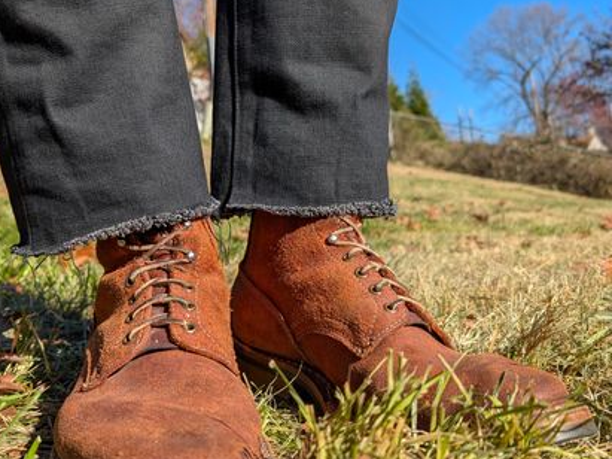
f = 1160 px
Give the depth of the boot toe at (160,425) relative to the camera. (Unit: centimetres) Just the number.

71.1

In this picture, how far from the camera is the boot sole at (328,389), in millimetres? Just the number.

840

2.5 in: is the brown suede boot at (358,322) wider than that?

Yep

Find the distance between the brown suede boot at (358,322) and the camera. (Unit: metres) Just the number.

0.824

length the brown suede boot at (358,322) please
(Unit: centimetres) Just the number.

28.1

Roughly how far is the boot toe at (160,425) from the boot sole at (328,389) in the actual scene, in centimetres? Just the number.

17.0

